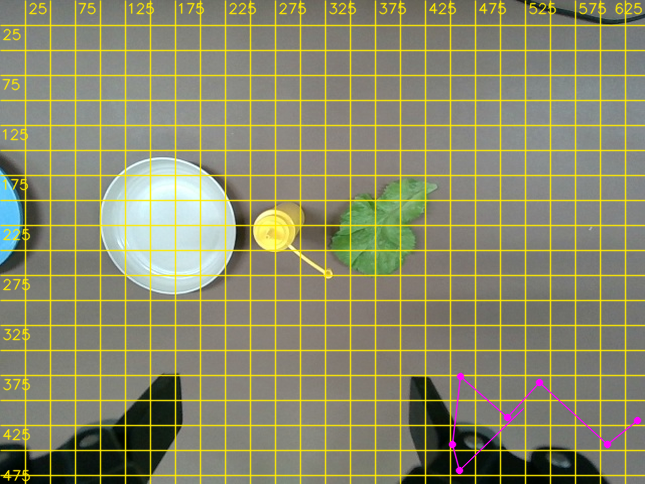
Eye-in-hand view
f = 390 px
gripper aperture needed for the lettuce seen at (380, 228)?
10.5 centimeters
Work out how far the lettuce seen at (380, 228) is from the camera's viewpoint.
56.7 centimeters
